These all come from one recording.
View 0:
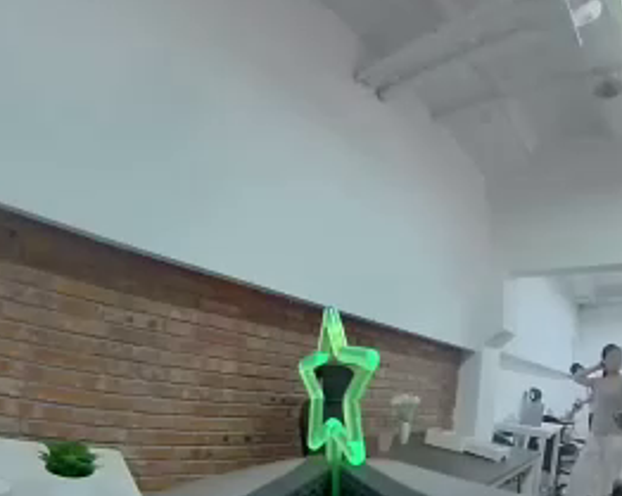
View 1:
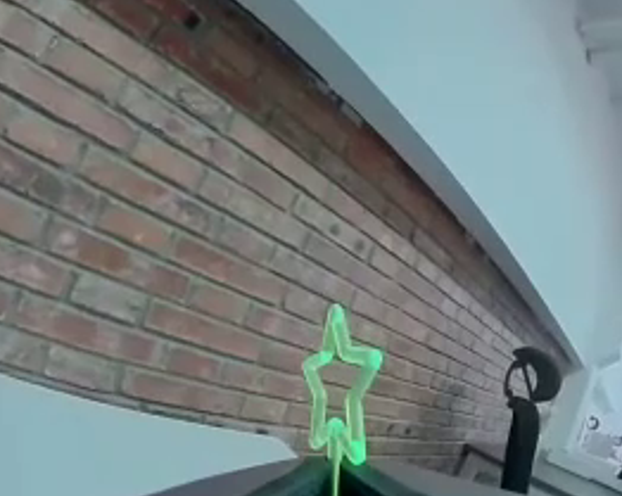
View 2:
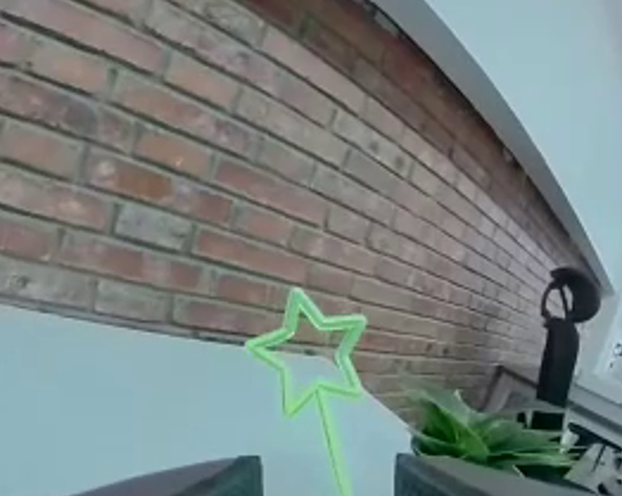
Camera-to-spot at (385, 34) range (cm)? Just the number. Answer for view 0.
213
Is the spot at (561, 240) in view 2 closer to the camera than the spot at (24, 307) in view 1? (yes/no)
no
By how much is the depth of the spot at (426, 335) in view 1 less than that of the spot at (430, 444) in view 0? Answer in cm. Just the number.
84
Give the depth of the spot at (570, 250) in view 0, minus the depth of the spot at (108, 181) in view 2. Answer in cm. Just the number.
200
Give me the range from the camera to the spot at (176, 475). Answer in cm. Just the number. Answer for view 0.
119
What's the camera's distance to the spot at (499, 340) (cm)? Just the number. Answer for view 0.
277
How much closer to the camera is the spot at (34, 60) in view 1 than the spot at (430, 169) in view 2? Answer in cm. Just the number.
44
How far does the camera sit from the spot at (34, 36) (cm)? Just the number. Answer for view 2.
38
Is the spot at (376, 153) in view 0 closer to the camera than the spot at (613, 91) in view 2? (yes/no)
no
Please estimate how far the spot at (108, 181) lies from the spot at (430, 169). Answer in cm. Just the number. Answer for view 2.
71
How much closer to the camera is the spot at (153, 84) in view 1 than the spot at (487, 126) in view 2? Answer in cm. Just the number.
43
